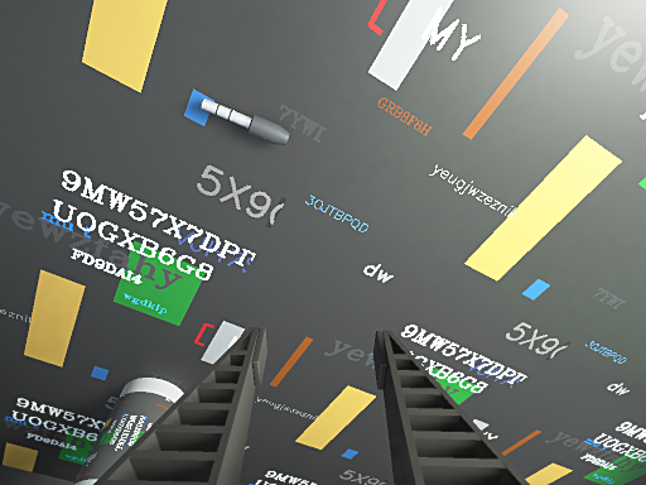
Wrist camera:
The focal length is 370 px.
Compare the depth of the bottle at (x=128, y=423) and the plug at (x=246, y=121); which is closer to the camera? Tell me briefly. That would be the plug.
how far the plug at (x=246, y=121) from point (x=18, y=459)
[meters] Tell me briefly. It comes to 0.497 m.
Depth of point (x=75, y=336) from the viewer? [meters] Tell me briefly. The camera is 0.324 m from point (x=75, y=336).
